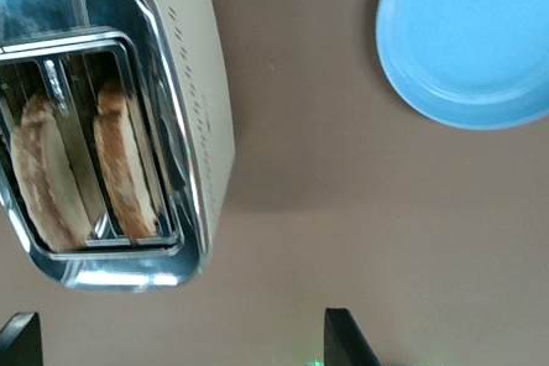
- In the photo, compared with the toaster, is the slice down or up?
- Down.
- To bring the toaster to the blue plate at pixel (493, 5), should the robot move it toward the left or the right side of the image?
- Right.
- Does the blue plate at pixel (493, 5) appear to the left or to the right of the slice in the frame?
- Right.
